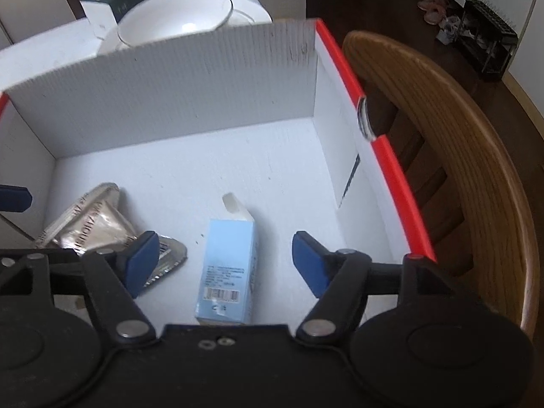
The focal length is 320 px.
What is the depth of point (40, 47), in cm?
48.7
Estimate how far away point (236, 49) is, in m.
0.230
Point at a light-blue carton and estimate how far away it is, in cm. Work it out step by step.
Position in the image: (228, 277)
Opposite edges: (203, 256), (256, 261)
Size in pixels = √((256 − 203)² + (261 − 256)²) = 53 px
True size ≈ 3.4 cm
Distance from the camera = focal length × true size / size in pixels = 320 × 3.4 / 53 = 20.5 cm
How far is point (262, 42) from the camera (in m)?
0.225
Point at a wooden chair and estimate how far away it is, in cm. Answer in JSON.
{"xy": [459, 146], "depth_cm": 25.7}
